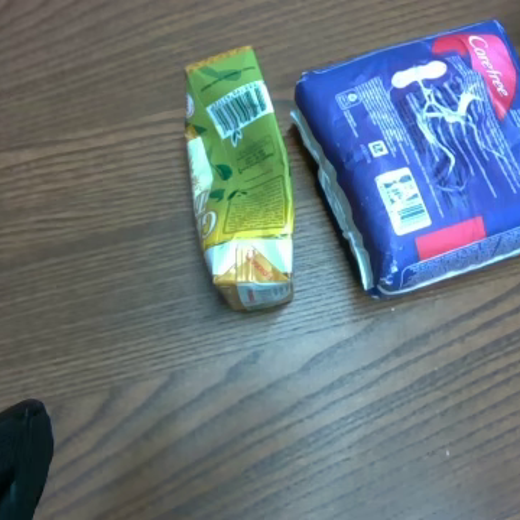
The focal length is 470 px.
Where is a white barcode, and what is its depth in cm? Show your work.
Location: (397, 187)
Opposite edges: (391, 173), (415, 230)
Size in pixels = √((415 - 391)² + (230 - 173)²) = 62 px
True size ≈ 3.2 cm
Depth = focal length · true size / size in pixels = 470 · 3.2 / 62 = 24.3 cm
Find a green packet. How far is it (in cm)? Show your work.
Location: (237, 153)
Opposite edges: (226, 52), (255, 309)
Size in pixels = √((255 - 226)² + (309 - 52)²) = 259 px
True size ≈ 13.7 cm
Depth = focal length · true size / size in pixels = 470 · 13.7 / 259 = 24.9 cm
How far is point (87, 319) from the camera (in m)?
0.266
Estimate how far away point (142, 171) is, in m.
0.293
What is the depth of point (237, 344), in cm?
26.6
